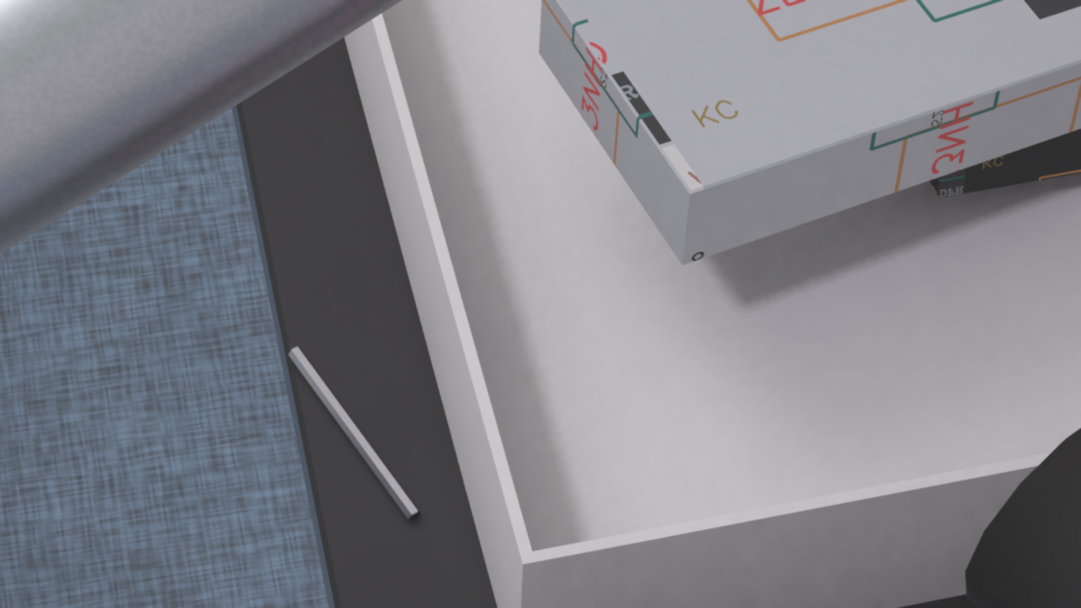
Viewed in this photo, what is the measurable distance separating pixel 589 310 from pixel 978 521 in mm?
176

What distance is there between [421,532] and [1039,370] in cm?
23.0

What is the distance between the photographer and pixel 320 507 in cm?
110.2

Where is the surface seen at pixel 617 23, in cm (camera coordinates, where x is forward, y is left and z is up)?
(110.8, -2.7, 9.8)

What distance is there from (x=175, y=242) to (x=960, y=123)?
1.146m

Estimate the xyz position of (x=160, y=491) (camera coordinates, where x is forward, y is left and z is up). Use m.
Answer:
(2.055, 0.245, -0.121)

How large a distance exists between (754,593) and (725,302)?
14.0 centimetres

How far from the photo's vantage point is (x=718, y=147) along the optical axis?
1070 mm

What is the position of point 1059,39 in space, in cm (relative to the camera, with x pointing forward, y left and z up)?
(111.1, -18.1, 9.2)

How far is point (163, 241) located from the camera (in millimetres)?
2174

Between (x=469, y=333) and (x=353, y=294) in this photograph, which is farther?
(x=353, y=294)

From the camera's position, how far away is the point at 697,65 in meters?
1.096

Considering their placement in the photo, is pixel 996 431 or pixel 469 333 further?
pixel 996 431

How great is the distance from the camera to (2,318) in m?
2.132

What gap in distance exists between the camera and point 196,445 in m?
2.077

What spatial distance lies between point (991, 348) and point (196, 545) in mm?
974

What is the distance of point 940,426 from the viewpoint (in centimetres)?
112.5

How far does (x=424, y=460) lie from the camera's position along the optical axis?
3.656 ft

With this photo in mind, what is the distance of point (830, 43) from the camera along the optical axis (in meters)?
1.105

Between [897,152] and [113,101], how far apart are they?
0.627 metres
